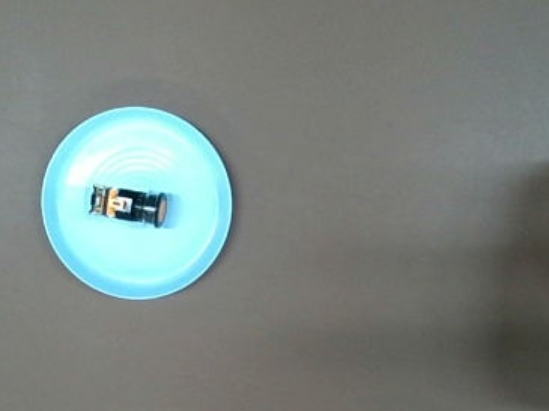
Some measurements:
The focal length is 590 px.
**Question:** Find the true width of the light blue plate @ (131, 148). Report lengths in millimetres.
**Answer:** 186

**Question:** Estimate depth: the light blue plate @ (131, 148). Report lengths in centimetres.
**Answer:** 57.0

